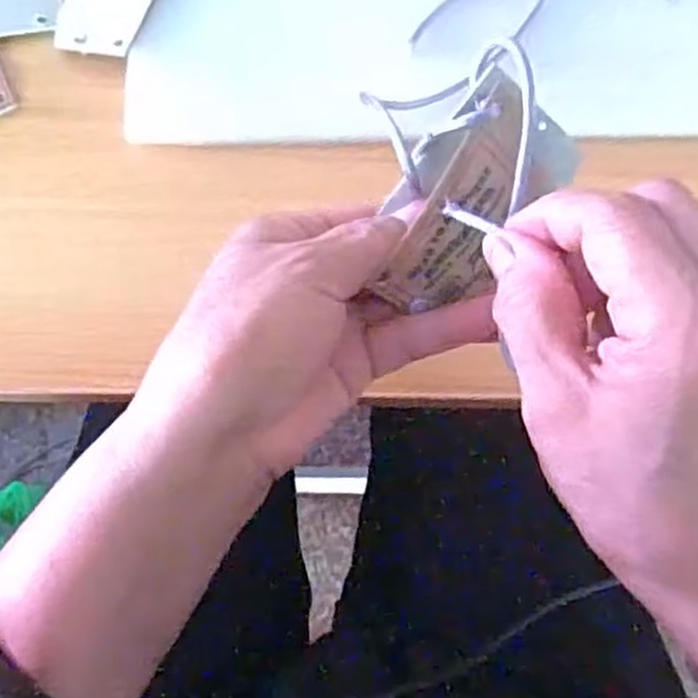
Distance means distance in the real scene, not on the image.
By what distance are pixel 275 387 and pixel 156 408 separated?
37 mm

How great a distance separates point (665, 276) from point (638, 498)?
6.0 cm

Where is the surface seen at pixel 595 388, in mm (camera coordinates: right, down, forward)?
(66, 11, 209)

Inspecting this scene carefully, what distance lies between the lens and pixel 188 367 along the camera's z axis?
0.220 meters

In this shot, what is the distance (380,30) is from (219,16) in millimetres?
79

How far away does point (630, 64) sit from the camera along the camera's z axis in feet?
1.295

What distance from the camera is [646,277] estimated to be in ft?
0.646

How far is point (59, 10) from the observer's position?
37.3cm

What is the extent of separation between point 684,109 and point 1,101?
342mm

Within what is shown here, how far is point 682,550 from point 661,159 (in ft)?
0.748

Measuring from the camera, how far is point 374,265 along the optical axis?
24.7cm

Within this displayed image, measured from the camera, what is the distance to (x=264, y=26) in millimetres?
372

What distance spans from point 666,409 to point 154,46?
288mm

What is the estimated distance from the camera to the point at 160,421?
214 mm

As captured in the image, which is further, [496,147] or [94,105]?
[94,105]

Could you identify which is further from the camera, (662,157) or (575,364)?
(662,157)

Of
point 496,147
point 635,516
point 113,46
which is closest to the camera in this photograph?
point 635,516

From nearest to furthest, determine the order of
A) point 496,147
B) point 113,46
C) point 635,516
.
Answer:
point 635,516 < point 496,147 < point 113,46

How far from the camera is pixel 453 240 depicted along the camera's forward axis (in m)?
0.264

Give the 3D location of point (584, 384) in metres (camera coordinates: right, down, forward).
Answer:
(0.063, 0.010, 0.211)

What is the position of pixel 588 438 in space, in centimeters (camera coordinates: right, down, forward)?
(6.4, 2.5, 20.9)

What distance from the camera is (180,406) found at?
21.4 centimetres
